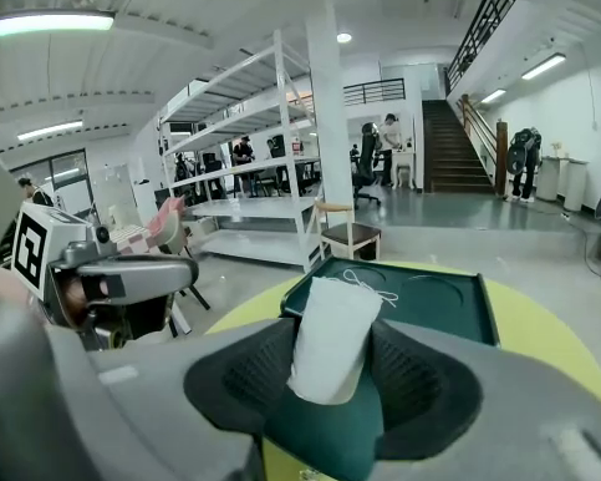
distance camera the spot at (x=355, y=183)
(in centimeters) The spot at (x=355, y=183) sits about 252.8 cm away.
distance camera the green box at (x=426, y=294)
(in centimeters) The green box at (x=426, y=294) sits about 20.0 cm away.
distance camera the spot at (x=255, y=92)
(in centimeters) The spot at (x=255, y=92) sits about 180.1 cm away.
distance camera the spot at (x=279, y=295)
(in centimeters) The spot at (x=279, y=295) sits about 38.8 cm away.
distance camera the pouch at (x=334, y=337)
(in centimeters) The pouch at (x=334, y=337) sits about 8.4 cm away.
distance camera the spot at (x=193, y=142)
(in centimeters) The spot at (x=193, y=142) sits about 184.9 cm away.
